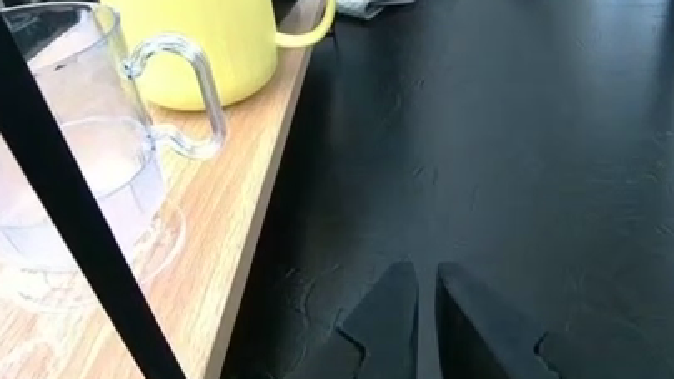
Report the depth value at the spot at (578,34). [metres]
approximately 0.421 metres
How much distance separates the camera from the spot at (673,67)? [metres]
approximately 0.357 metres
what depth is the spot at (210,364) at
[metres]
approximately 0.169 metres
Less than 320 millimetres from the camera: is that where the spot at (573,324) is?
yes
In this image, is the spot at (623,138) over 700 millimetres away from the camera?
no
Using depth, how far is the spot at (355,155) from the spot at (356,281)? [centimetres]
approximately 10.1 centimetres
